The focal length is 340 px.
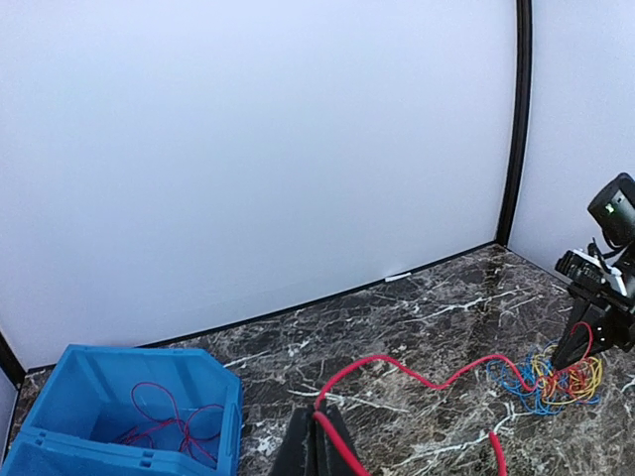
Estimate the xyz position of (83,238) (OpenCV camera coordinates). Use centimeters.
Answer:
(-34.6, -0.1, 44.4)

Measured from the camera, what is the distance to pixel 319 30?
465mm

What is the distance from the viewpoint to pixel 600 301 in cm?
26.0

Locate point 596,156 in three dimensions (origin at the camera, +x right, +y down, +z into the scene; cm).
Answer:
(63.3, -18.3, 54.6)

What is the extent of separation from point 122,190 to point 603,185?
92.9 cm

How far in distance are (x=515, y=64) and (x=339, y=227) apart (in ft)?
1.988

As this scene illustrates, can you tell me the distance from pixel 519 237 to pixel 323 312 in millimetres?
607

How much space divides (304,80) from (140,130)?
0.257 metres

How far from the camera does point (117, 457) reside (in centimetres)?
23.7

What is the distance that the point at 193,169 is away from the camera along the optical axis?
0.479 m

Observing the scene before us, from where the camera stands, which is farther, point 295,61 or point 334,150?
point 334,150

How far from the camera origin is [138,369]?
1.237 feet

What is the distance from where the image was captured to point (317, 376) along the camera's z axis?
0.473 m

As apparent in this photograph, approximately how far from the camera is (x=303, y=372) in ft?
1.578

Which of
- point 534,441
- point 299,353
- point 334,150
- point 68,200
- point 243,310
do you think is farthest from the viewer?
point 243,310

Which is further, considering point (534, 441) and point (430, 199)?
point (430, 199)

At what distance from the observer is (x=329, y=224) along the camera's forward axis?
2.024 ft
